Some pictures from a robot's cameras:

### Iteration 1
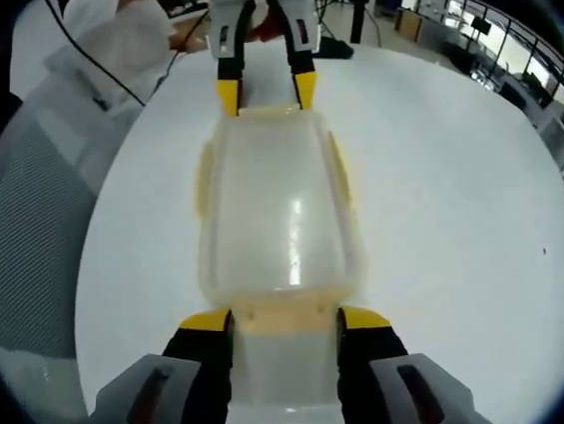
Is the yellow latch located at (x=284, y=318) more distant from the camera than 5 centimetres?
Yep
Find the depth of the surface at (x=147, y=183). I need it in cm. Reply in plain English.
The estimated depth of the surface at (x=147, y=183) from the camera is 17.6 centimetres.
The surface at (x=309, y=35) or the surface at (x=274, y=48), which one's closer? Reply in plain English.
Between the surface at (x=274, y=48) and the surface at (x=309, y=35), the lens is nearest to the surface at (x=309, y=35).

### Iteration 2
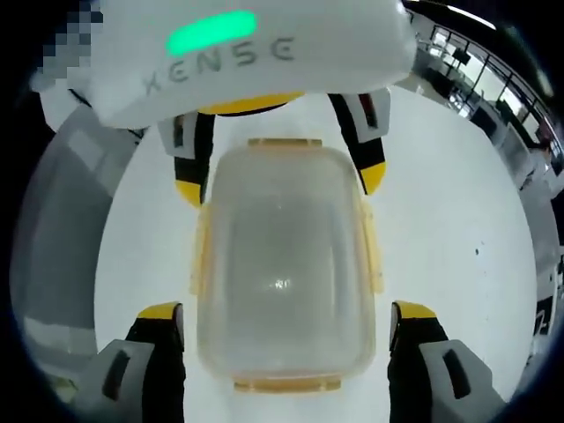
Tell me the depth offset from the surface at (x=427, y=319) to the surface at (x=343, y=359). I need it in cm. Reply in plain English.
From the viewpoint, the surface at (x=343, y=359) is farther than the surface at (x=427, y=319) by approximately 7.0 centimetres.
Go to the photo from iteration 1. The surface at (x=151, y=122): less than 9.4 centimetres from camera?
Nope
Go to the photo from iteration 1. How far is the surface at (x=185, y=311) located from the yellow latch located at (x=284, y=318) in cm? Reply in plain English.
Between the surface at (x=185, y=311) and the yellow latch located at (x=284, y=318), the distance is 7.0 centimetres.
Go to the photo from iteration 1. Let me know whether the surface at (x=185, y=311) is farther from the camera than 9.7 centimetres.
Yep
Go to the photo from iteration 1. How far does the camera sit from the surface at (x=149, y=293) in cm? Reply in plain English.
The surface at (x=149, y=293) appears at a camera distance of 12.9 centimetres.
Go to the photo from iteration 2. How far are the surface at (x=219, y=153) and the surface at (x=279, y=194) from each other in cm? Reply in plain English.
distance from the surface at (x=219, y=153) to the surface at (x=279, y=194) is roughly 11.0 centimetres
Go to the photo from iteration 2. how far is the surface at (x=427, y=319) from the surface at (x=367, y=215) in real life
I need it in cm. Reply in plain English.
The estimated distance from the surface at (x=427, y=319) to the surface at (x=367, y=215) is 14.7 centimetres.
